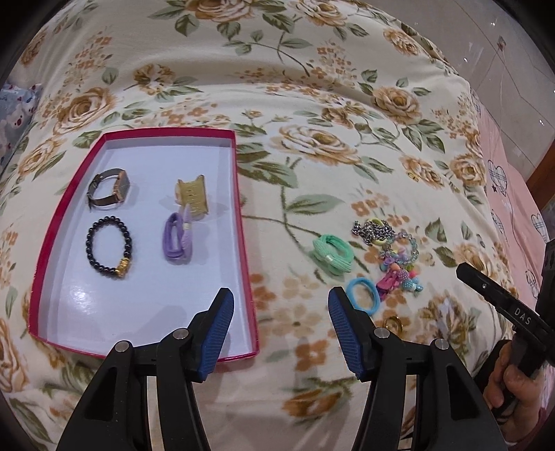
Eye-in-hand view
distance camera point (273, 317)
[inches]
It's roughly 6.7 inches from the lens.
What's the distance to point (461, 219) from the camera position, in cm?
The camera is 34.1 centimeters from point (461, 219).
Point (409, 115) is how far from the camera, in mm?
Estimated at 501 millimeters.
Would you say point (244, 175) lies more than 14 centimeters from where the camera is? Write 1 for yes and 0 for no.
1
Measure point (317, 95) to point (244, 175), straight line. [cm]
roughly 36.5 centimeters
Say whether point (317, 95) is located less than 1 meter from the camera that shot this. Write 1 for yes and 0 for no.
1
